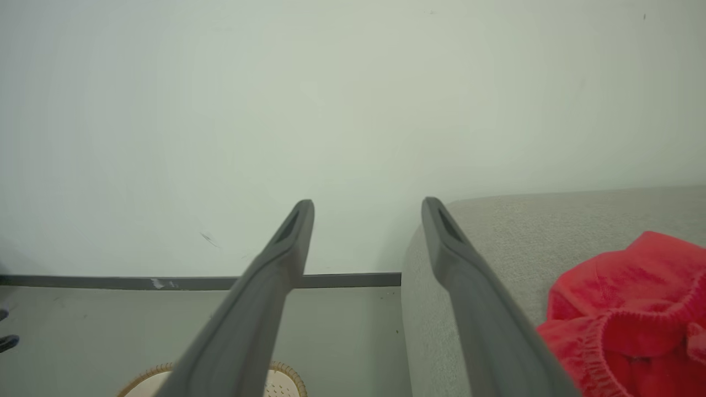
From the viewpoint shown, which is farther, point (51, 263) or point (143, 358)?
point (51, 263)

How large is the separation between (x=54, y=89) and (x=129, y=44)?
20.0cm

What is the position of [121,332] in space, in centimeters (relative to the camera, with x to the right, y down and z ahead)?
(-55.7, 32.5, 63.3)

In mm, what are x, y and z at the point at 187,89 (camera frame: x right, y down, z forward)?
(-288, -189, 469)

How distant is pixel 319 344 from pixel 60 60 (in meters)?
0.726

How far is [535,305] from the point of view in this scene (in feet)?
0.779

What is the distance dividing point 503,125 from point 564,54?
0.130 m

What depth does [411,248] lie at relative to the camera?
0.424 metres

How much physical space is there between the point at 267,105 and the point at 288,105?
0.036 m

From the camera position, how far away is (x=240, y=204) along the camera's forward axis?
1.936ft

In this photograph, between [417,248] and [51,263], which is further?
[51,263]

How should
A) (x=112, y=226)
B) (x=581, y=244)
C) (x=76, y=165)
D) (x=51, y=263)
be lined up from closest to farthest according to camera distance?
(x=581, y=244)
(x=76, y=165)
(x=112, y=226)
(x=51, y=263)

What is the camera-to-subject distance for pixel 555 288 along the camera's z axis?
0.748ft

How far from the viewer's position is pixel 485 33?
40.0 centimetres

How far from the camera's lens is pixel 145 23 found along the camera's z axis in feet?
1.367

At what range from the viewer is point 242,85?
18.14 inches

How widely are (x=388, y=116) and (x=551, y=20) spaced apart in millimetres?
270

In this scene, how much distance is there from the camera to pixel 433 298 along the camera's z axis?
31.1 centimetres

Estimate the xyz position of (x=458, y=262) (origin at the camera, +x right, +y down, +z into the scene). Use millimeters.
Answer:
(29, 18, 77)

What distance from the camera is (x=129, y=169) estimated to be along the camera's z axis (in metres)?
0.558

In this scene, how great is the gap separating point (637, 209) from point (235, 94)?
23.84 inches

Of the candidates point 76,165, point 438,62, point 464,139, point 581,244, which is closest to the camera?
point 581,244
